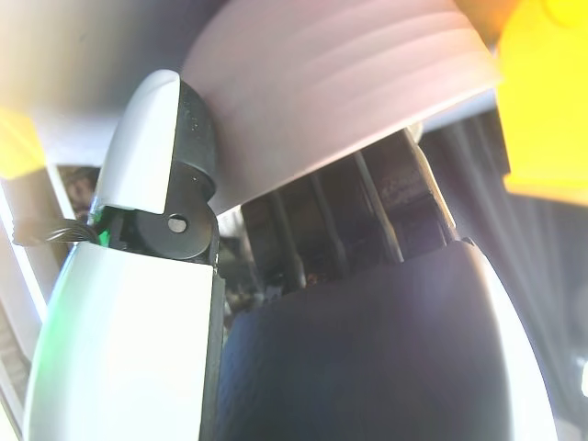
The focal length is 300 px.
Between the spot at <550, 288> and the spot at <561, 369>, what's the distance?
[A] 0.223 m
[B] 0.104 m
Answer: A
What distance is the spot at <550, 288> from the camera at?
[A] 1.708 m
[B] 0.809 m
[C] 3.609 m
[D] 0.383 m
Answer: B
How far is the spot at <548, 338> from where the picture was taken?
[A] 1.352 m
[B] 0.488 m
[C] 0.812 m
Answer: C
What's the camera depth reading for the spot at <561, 369>?
[A] 0.556 m
[B] 0.802 m
Answer: B
Find which of the spot at <457, 131> and the spot at <5, 122> lies farther from the camera.
[A] the spot at <457, 131>
[B] the spot at <5, 122>
Answer: A
The spot at <555, 320> — depth?
[A] 0.806 m
[B] 0.525 m
[C] 1.237 m
[D] 1.898 m
Answer: A
Guess how far the spot at <538, 306> is from the lens.
[A] 1.203 m
[B] 0.557 m
[C] 0.378 m
[D] 0.818 m
Answer: D
I'd like to know the distance between the spot at <548, 338> and the spot at <555, 320>.
[A] 0.025 m
[B] 0.054 m
Answer: B
